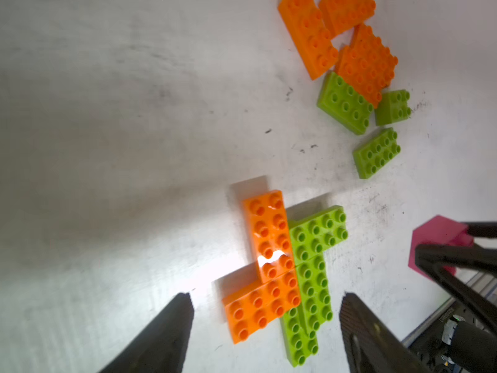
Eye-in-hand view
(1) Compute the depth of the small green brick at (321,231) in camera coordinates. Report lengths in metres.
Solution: approx. 0.181 metres
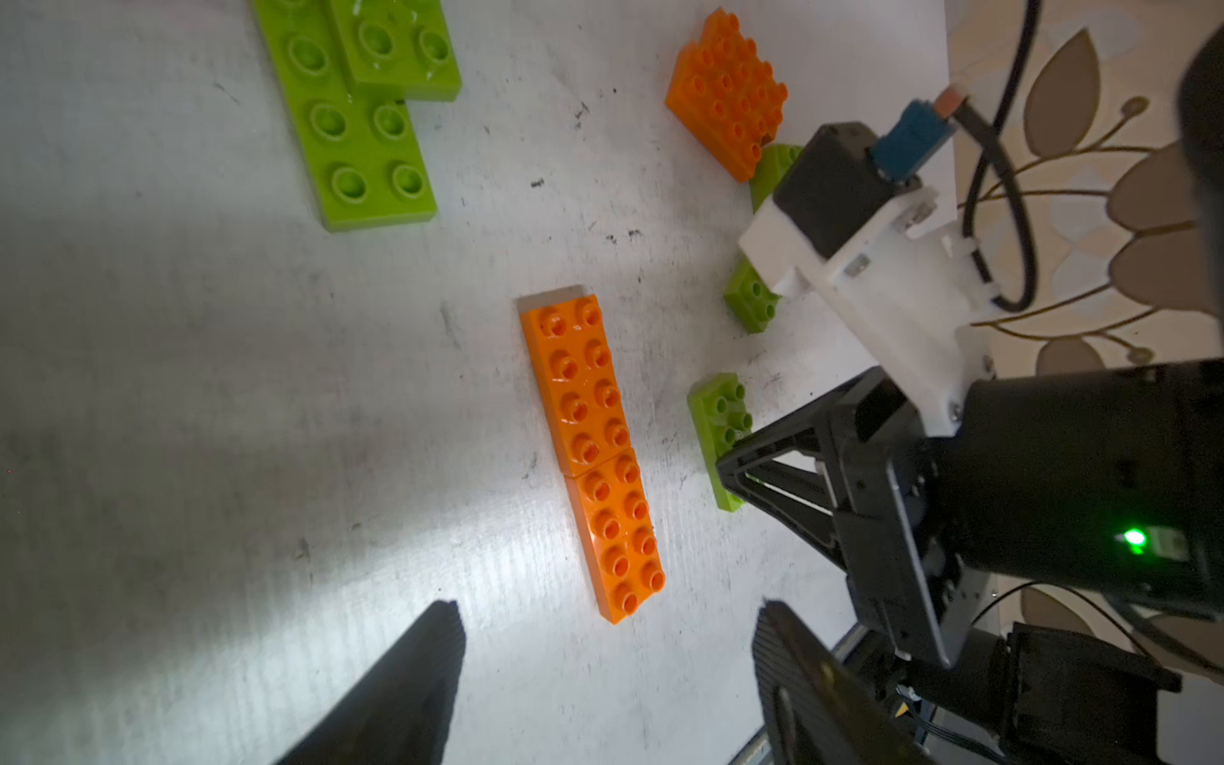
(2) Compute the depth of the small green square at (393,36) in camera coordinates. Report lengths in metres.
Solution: approx. 0.118 metres
